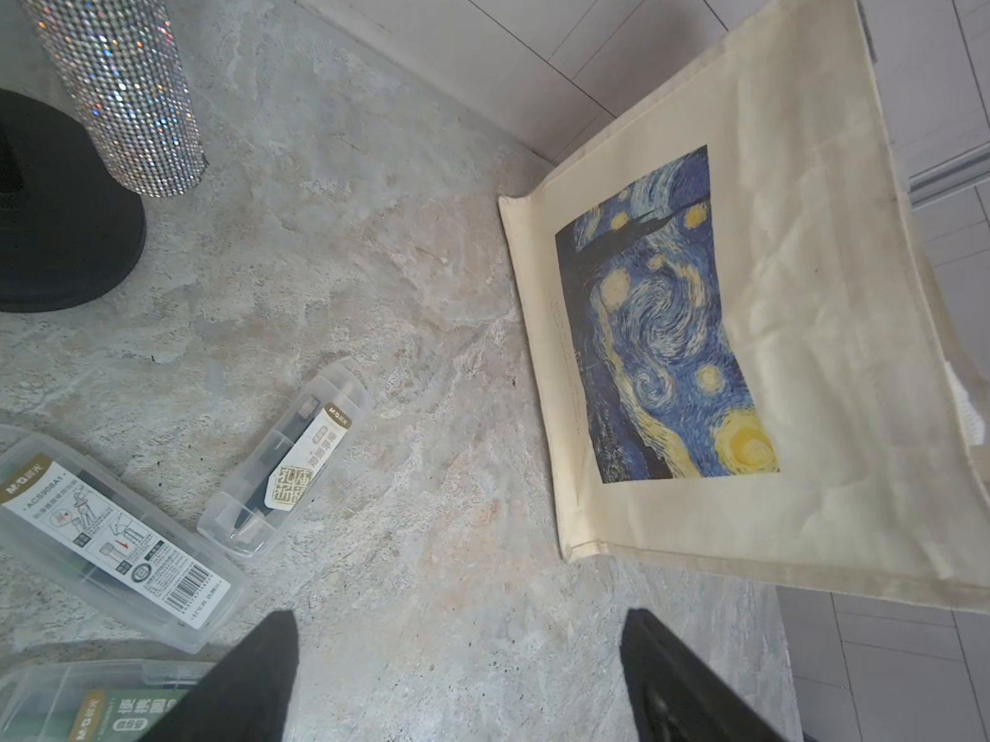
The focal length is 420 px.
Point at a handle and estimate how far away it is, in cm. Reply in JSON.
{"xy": [1, 434], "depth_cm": 20.4}
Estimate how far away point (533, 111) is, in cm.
48.9
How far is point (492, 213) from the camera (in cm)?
44.3
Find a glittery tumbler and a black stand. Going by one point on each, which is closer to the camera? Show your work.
Glittery tumbler: pixel (106, 37), depth: about 13.1 cm
Black stand: pixel (10, 225), depth: about 21.2 cm
Comparison: 13.1 < 21.2
Closer: glittery tumbler
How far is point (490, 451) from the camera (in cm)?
37.2
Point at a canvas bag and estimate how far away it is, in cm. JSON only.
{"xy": [776, 439], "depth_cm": 26.1}
